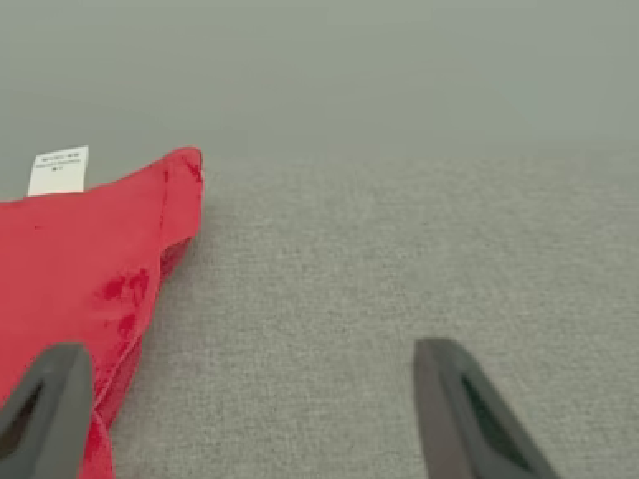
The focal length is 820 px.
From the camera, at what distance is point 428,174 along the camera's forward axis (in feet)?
1.376

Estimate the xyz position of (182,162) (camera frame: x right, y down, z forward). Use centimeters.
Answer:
(-6.0, -3.4, 36.0)

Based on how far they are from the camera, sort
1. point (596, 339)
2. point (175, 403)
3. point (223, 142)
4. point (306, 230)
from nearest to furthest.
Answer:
point (175, 403)
point (596, 339)
point (306, 230)
point (223, 142)

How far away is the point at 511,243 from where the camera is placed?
354 mm

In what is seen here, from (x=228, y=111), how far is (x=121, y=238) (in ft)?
1.351

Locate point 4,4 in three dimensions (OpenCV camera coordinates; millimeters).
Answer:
(-254, -191, 645)

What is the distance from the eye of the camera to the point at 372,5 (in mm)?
689

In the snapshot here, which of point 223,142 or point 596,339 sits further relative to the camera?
point 223,142

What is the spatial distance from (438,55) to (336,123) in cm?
10.2

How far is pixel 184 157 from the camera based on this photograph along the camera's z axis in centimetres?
36.3

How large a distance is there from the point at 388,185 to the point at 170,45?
34.8 cm

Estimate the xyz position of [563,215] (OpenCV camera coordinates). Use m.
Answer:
(0.108, -0.010, 0.379)

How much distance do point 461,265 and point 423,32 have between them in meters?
0.414

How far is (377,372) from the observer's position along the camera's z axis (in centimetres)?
27.6

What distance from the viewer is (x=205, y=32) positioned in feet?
2.233

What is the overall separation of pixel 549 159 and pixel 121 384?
10.71 inches

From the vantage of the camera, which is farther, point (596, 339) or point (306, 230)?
point (306, 230)

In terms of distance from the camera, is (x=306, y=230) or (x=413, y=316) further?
(x=306, y=230)

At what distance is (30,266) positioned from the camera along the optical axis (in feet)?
1.016

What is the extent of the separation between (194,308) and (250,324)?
2.4cm

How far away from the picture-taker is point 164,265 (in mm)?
308

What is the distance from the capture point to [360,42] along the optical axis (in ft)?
2.312

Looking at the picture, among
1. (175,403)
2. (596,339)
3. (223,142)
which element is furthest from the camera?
(223,142)
